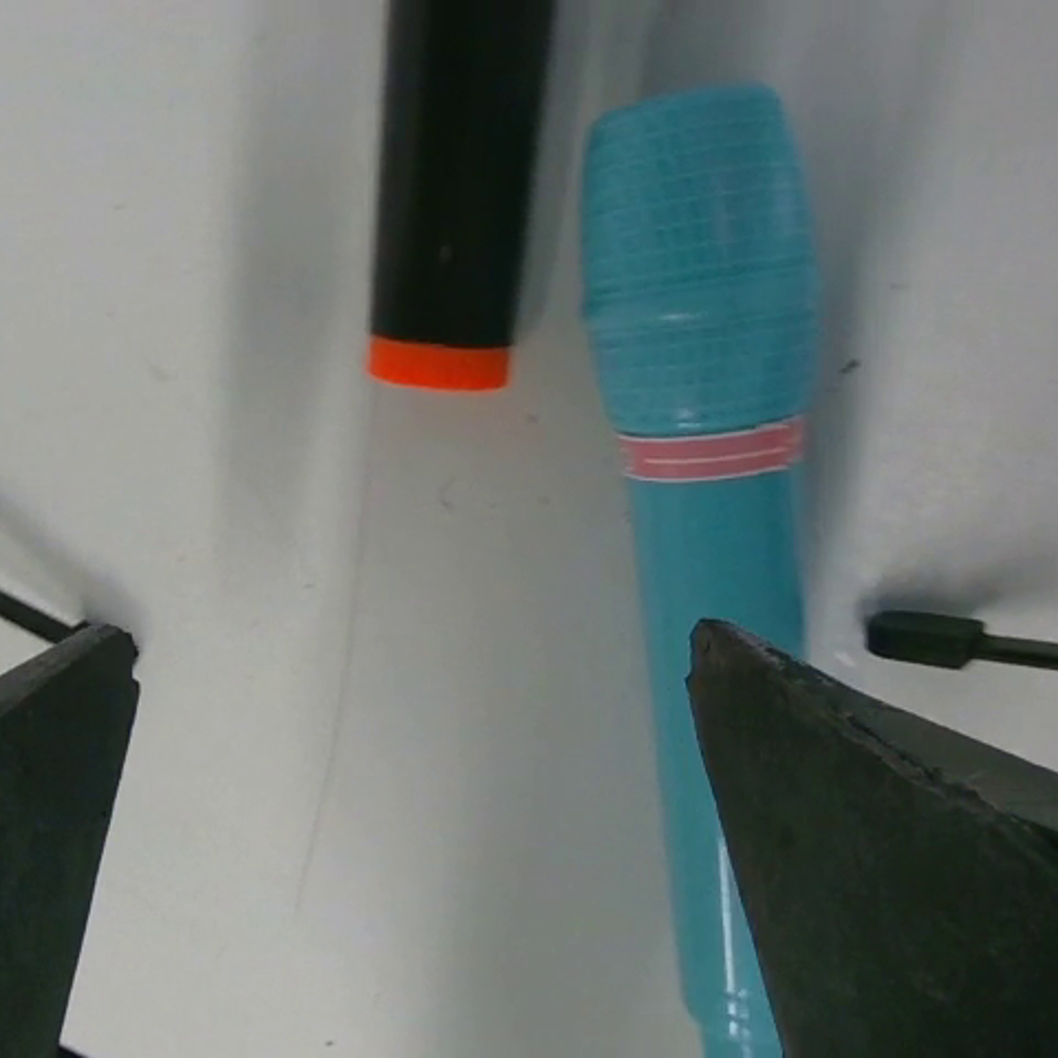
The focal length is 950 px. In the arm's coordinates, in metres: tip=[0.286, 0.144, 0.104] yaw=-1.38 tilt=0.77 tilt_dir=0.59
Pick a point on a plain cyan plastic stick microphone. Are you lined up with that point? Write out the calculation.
Plain cyan plastic stick microphone: at (695, 199)
Going straight down, the gripper lands at: (542, 538)
Error right in the image: about 0.036 m
Error up in the image: about 0.071 m
Image right, in the arm's axes = (cos(yaw), sin(yaw)) = (cos(-1.38), sin(-1.38)) = (0.190, -0.982)
Image up, in the arm's axes = (-sin(yaw), cos(yaw)) = (0.982, 0.190)
Move = error right * image right + error up * image up = 0.036 * (0.190, -0.982) + 0.071 * (0.982, 0.190) = (0.077, -0.022) m
New position = tip + move = (0.286, 0.144) + (0.077, -0.022) = (0.363, 0.122) m
Distance to move = sqrt(0.077^2 + (-0.022)^2) = 0.080 m
Lined up (within 0.02 m)? 0.080 >= 0.02, so no
